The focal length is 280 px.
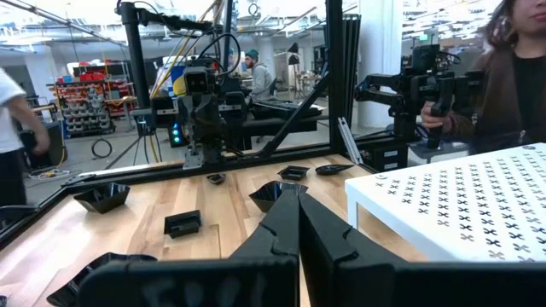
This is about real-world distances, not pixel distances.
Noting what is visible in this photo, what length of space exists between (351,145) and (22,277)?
56.7cm

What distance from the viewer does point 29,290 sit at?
29.8 cm

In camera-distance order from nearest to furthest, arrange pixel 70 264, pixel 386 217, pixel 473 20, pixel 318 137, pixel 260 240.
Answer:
pixel 260 240
pixel 386 217
pixel 70 264
pixel 318 137
pixel 473 20

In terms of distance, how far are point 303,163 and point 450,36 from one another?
348.9 cm

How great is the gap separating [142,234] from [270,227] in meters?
0.368

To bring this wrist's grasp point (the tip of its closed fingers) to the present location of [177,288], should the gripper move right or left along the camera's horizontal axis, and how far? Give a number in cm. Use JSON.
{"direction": "left", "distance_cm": 2.3}

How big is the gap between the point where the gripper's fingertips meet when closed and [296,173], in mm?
427

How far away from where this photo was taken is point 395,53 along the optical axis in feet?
9.668

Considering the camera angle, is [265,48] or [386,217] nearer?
[386,217]

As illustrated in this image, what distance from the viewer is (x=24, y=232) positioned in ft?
1.319

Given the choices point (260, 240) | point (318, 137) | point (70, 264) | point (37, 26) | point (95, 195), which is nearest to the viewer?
point (260, 240)

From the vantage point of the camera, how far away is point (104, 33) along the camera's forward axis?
11.698ft

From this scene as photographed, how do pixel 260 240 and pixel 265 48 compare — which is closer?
pixel 260 240

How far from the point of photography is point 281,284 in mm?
36

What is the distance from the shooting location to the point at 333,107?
0.663 m

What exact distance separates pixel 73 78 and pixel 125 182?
12.895 feet

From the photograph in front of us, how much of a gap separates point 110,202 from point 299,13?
12.091 ft

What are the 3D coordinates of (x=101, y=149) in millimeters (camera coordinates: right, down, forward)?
(-2054, -75, 3229)

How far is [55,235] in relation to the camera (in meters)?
0.388

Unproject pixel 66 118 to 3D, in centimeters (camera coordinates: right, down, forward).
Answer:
(-271.3, -49.4, 355.7)

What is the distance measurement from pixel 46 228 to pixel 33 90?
4.242 m

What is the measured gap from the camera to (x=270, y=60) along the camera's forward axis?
11.520ft

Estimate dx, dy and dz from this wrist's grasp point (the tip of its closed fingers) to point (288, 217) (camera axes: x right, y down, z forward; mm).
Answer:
(-6, -1, -28)

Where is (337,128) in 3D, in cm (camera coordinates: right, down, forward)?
(15.0, -6.7, 66.7)

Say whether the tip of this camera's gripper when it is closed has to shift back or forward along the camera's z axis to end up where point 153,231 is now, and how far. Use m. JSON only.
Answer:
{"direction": "forward", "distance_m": 0.278}

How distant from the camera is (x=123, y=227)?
1.310 ft

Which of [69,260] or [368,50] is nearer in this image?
[69,260]
